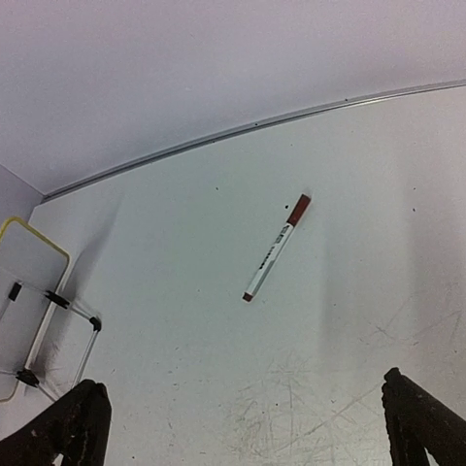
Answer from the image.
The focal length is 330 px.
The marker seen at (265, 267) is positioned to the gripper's right.
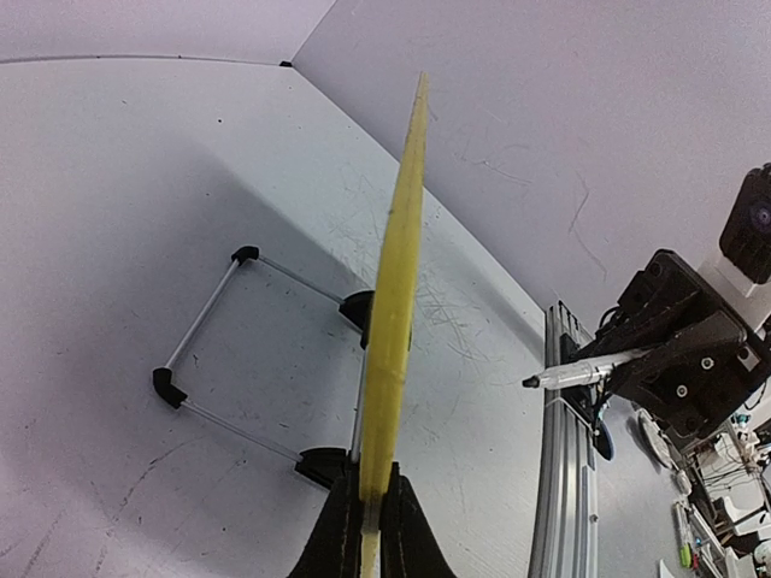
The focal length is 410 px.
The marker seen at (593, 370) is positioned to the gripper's right.
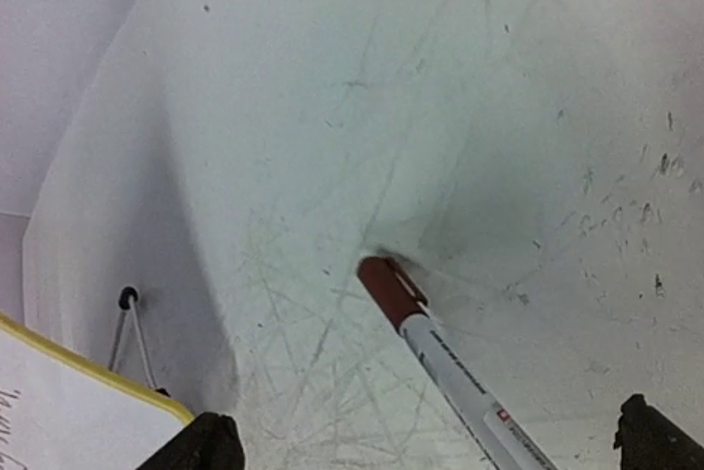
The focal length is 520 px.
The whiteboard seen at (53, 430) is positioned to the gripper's left.
